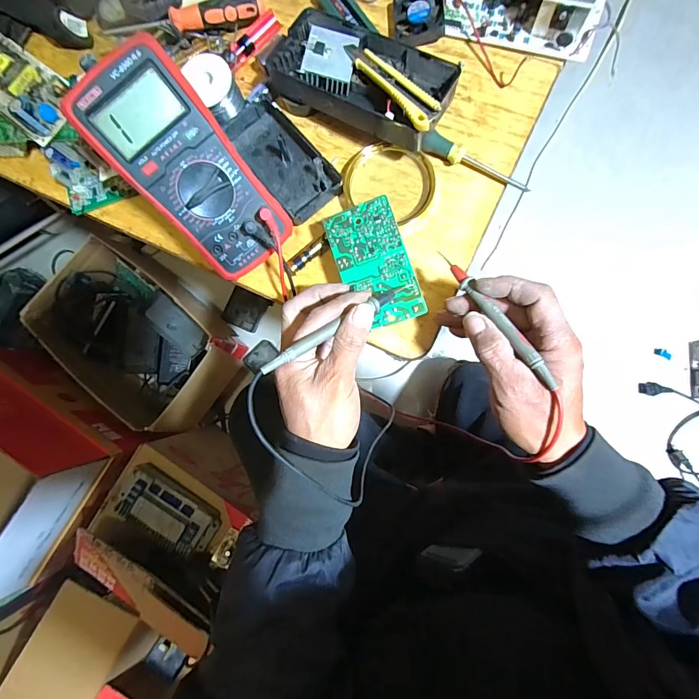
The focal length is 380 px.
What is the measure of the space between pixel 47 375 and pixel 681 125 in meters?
1.490

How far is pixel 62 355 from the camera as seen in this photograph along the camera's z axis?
0.814m

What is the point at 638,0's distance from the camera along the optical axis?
2.908ft

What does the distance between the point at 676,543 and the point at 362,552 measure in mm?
292

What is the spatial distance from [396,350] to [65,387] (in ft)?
2.427

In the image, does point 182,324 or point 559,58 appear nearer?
point 559,58

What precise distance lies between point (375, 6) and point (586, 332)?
2.615ft

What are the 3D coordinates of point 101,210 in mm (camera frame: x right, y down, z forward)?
(-274, -153, 417)

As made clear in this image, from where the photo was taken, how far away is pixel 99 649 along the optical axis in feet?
2.411

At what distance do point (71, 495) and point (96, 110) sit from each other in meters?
0.610

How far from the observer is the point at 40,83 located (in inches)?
15.27

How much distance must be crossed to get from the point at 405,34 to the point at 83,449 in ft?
2.462

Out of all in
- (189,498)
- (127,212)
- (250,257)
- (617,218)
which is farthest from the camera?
(617,218)

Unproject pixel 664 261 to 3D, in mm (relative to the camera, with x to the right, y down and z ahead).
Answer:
(717, -200, 861)

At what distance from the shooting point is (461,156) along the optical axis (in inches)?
14.37

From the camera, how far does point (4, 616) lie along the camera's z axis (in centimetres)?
75.2

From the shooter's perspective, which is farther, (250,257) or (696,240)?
(696,240)

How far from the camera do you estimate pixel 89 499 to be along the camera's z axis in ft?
2.210

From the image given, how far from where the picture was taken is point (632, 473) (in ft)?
0.910

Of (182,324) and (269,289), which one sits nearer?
(269,289)

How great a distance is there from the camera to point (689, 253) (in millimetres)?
844

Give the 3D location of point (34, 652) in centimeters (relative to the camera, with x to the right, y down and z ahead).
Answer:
(-53.3, 51.3, 64.0)

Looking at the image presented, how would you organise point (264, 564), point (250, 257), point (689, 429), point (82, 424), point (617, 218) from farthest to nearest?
point (617, 218), point (689, 429), point (82, 424), point (250, 257), point (264, 564)
